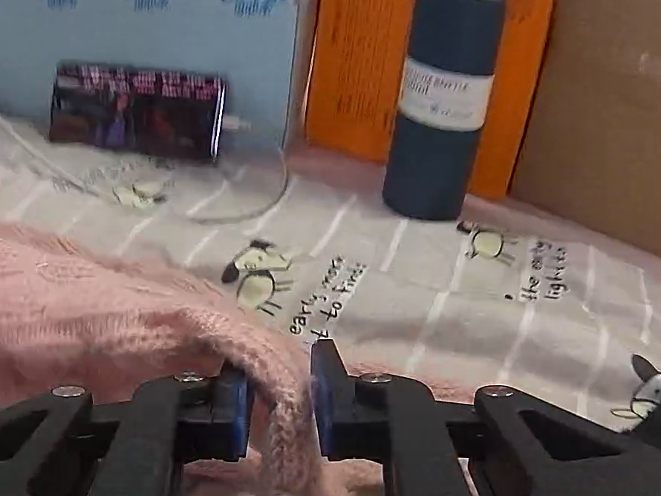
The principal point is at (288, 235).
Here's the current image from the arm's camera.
The camera defines the axes x right, y up, z forward. What's the position of the blue vacuum bottle relative to it in centimeters?
11.1, 12.0, 33.7

What are the camera-frame x, y, z coordinates of the phone, in centimeters? The axes are x right, y up, z forward.
-10.5, 8.6, 44.6

